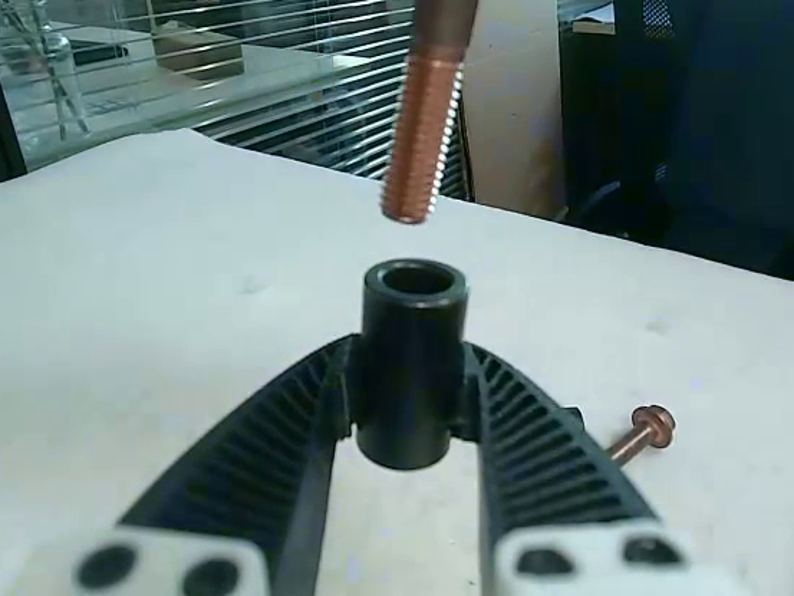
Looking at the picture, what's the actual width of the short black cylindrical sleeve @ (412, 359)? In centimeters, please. 2.0 centimeters, roughly.
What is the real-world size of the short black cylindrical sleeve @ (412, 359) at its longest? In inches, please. Estimated 1.7 inches.
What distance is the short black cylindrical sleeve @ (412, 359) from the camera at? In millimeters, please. It's about 121 millimeters away.
